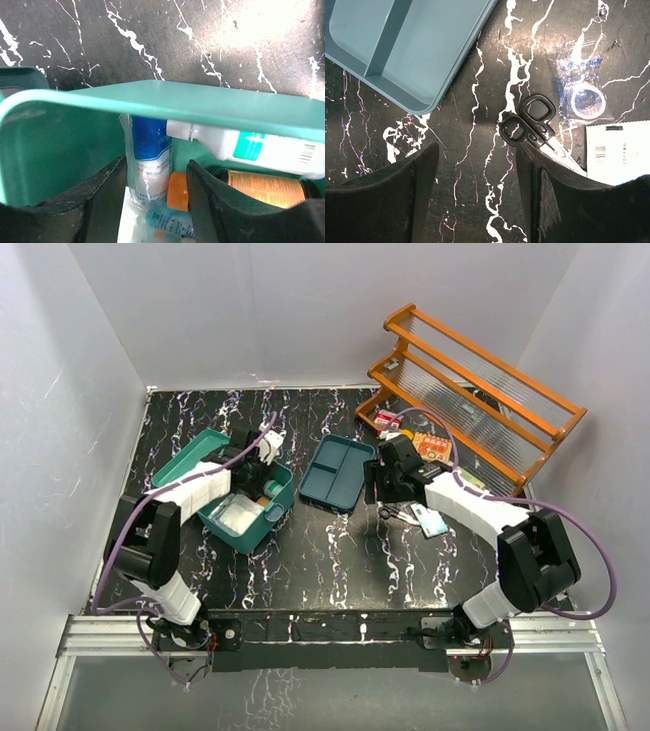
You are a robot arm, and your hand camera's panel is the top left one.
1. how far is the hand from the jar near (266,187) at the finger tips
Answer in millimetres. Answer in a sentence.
The jar near (266,187) is located 75 millimetres from the end effector's fingertips.
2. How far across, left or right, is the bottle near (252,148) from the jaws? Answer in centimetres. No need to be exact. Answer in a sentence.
Lining my fingers up with the bottle near (252,148) takes a sideways move of 6 centimetres right.
